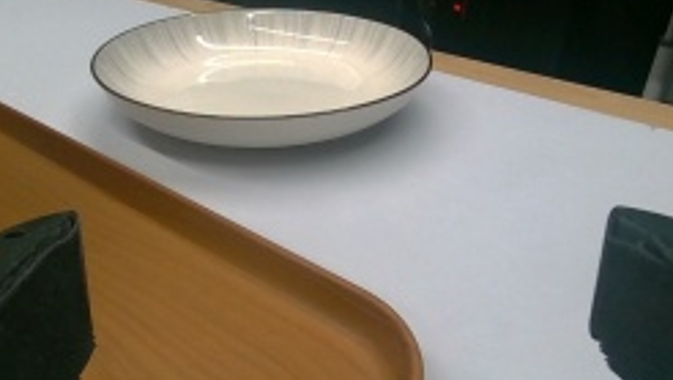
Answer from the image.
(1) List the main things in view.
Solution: A shallow dish, a brown wood-look tray, a white surface and two dark gripper fingers are in view.
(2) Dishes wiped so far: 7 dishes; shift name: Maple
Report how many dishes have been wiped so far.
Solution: So far, 7 dishes have been wiped.
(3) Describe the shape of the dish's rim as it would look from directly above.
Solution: Round, like a circle
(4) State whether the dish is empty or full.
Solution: The dish is empty.
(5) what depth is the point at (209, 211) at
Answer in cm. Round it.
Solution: 21
